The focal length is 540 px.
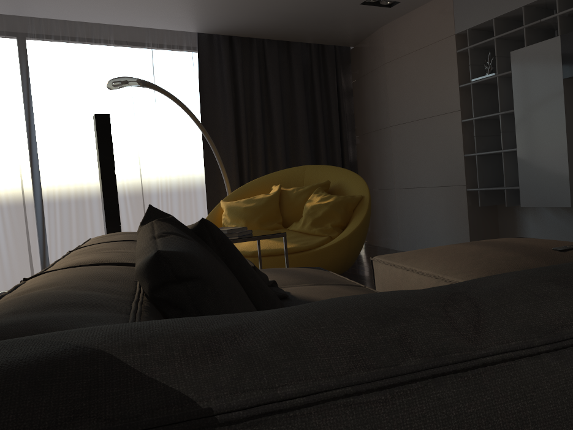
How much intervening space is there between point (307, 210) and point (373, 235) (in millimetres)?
2519

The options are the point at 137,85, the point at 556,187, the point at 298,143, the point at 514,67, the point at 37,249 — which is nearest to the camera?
the point at 556,187

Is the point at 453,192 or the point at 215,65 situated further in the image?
the point at 215,65

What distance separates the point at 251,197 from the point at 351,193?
861 mm

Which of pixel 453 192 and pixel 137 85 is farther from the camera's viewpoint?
pixel 453 192

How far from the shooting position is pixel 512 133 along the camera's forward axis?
443 centimetres

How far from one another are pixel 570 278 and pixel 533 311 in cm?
11

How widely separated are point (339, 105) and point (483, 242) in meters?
4.29

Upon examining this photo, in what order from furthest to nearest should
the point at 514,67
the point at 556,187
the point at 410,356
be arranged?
1. the point at 514,67
2. the point at 556,187
3. the point at 410,356

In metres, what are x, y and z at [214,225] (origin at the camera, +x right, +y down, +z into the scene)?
(-0.17, 0.02, 1.29)

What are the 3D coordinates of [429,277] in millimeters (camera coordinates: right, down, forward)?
(645, 284, 2382)

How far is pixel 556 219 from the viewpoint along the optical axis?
4401 mm

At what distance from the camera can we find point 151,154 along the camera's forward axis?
6041 millimetres

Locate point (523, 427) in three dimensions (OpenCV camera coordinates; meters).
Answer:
(0.20, 0.18, 0.44)

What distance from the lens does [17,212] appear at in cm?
545

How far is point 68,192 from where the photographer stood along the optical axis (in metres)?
5.62

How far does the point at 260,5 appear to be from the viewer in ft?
16.4

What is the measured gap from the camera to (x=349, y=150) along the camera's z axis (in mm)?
6818

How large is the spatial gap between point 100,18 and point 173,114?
4.14 ft

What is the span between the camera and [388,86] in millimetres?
5842

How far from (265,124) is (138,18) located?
1822mm

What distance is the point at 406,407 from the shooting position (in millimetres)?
426

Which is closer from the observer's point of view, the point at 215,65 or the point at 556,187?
the point at 556,187
